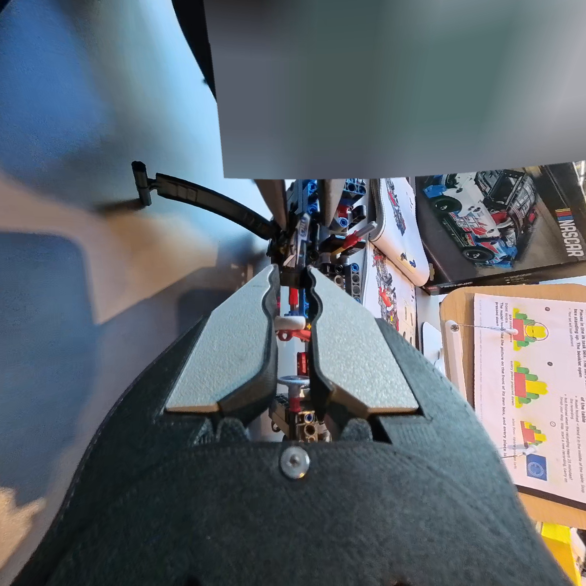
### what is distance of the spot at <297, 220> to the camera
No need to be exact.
That's 6in.

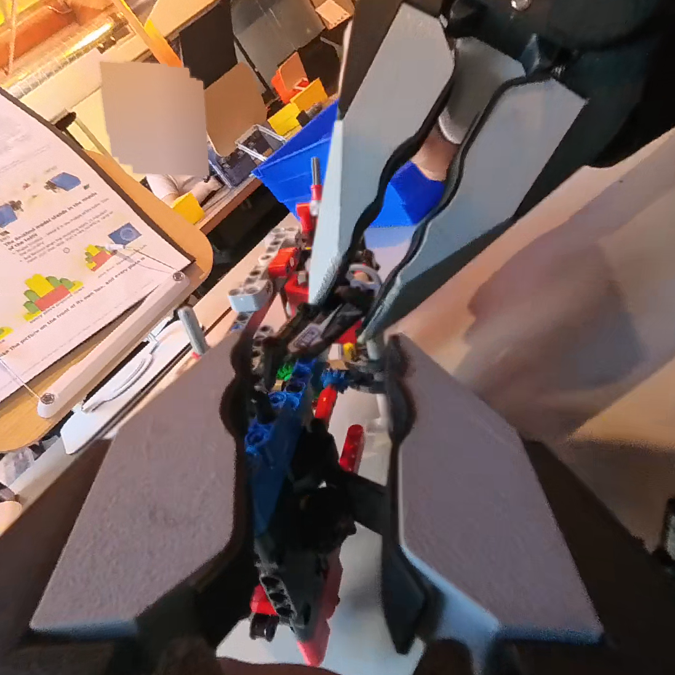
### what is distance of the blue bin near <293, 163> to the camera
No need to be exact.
That's 21in.

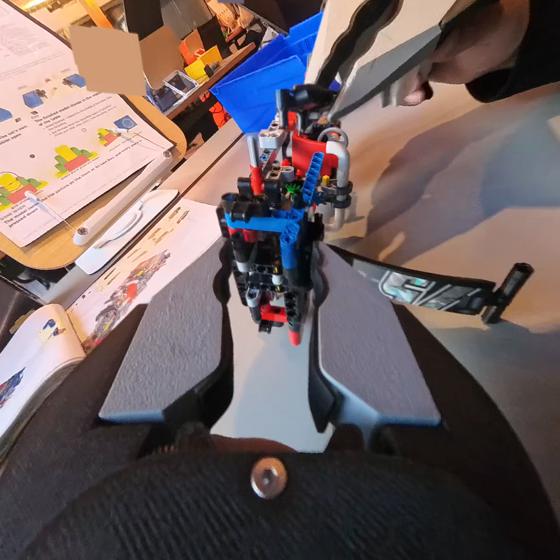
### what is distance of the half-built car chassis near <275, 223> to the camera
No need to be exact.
That's 5in.

